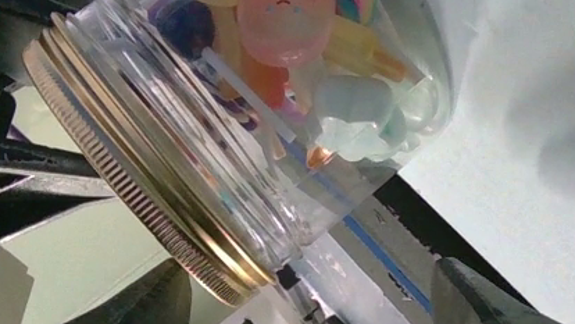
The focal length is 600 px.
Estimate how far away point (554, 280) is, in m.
0.160
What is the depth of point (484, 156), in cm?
14.8
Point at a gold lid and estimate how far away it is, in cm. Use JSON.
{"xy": [128, 143], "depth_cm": 11.0}
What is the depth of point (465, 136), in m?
0.150
